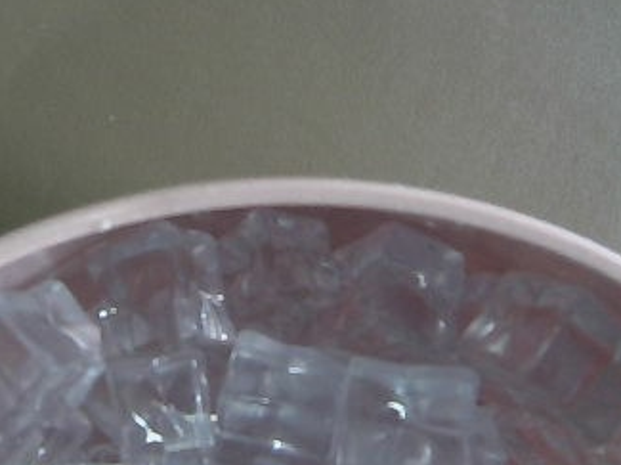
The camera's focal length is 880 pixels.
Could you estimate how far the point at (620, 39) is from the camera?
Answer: 221 millimeters.
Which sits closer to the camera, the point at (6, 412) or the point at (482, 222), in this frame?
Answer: The point at (482, 222).
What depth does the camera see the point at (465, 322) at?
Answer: 177 millimeters.
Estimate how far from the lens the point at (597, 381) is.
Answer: 169 millimeters.
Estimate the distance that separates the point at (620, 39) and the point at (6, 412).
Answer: 167 millimeters.
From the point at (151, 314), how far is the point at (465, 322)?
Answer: 62 millimeters.
